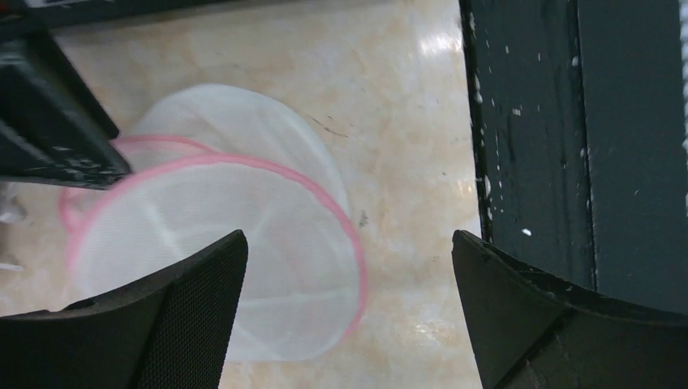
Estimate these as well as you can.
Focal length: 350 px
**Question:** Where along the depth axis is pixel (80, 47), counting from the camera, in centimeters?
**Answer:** I'd say 27.0 cm.

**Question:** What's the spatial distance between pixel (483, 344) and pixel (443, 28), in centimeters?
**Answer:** Around 19.4 cm, point to point.

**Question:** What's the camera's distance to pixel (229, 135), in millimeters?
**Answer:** 220 mm.

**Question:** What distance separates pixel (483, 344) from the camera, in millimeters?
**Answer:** Estimated at 114 mm.

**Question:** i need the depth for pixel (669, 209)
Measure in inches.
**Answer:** Its depth is about 8.3 in.

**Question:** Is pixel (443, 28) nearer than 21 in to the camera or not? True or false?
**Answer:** true

